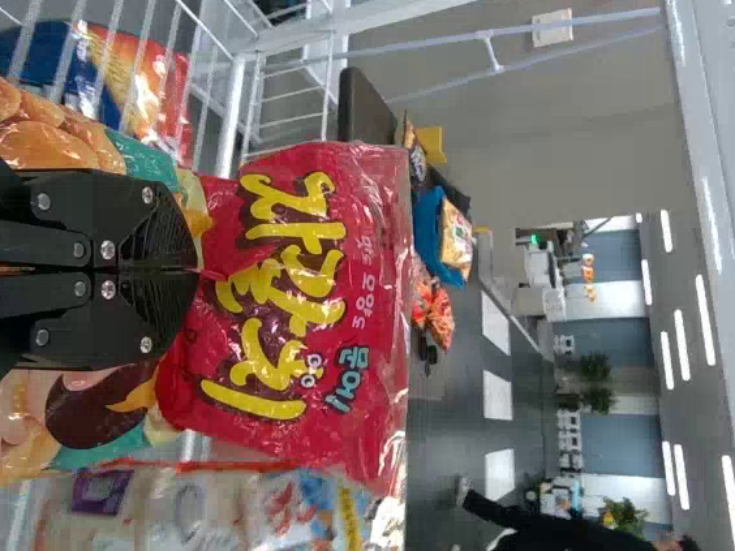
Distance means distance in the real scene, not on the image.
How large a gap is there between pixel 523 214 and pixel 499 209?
0.101m

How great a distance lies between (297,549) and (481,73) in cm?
152.5

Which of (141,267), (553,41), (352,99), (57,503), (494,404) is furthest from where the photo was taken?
(494,404)

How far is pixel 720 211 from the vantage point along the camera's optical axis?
0.895 feet

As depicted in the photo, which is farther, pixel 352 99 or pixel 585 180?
pixel 585 180

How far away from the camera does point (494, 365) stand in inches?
234.51

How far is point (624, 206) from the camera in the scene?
189.0 centimetres

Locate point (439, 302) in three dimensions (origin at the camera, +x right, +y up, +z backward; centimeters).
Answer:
(21.3, -8.1, -151.8)

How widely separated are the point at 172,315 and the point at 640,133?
5.497 feet

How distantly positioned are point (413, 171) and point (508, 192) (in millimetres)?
594

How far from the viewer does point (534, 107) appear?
1.532 m

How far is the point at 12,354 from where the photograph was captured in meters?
0.112

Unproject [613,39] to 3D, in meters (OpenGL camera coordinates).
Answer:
(0.687, 0.662, -1.411)

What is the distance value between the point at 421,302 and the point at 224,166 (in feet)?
3.348

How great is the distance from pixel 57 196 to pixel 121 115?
0.301 metres

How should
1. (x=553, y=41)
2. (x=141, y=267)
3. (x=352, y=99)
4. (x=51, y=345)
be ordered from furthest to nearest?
(x=553, y=41) > (x=352, y=99) > (x=141, y=267) > (x=51, y=345)

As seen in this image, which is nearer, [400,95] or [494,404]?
[400,95]

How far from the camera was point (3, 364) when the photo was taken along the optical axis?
0.110 meters

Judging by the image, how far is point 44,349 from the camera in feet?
0.380

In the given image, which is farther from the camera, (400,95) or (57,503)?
(400,95)

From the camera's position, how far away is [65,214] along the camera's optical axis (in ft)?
0.390

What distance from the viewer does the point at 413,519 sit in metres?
3.526

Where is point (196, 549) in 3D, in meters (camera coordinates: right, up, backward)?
(-0.082, -0.132, -0.247)
